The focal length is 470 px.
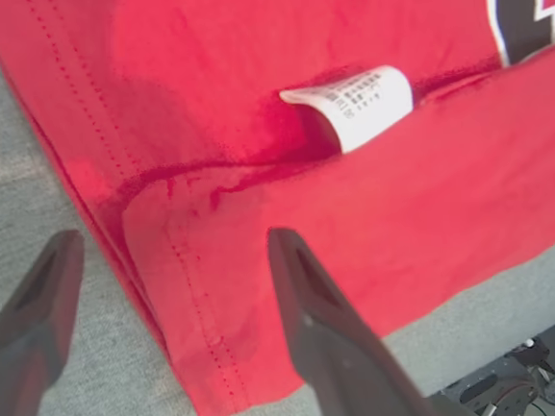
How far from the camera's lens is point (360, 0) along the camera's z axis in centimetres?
13.7

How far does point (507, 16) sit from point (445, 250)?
81 millimetres

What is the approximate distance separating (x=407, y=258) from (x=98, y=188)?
0.109m

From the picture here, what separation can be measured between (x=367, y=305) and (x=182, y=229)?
0.252ft

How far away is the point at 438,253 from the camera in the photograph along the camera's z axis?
183mm

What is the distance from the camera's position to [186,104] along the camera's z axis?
4.89 inches

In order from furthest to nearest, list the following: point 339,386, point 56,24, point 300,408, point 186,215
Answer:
point 300,408 → point 186,215 → point 56,24 → point 339,386

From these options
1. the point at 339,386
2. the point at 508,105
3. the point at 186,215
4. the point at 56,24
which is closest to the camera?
the point at 339,386

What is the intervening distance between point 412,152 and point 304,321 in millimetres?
93

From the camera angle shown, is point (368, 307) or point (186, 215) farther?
point (368, 307)

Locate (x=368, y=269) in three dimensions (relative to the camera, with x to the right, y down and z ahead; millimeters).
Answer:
(30, 20, 171)

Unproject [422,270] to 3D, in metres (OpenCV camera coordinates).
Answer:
(0.050, 0.022, 0.183)

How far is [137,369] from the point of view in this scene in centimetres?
15.2

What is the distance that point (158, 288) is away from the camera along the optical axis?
13.5 cm

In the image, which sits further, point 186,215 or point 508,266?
point 508,266

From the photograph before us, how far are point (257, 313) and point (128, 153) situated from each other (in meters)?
0.068

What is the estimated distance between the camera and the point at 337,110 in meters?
0.126

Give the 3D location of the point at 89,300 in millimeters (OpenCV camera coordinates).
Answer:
(-54, 27, 134)

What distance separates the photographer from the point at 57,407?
0.144 meters

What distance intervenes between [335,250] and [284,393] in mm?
56

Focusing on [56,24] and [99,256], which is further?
[99,256]

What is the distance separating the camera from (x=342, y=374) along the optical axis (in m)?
0.076

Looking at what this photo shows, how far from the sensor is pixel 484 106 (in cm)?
16.6
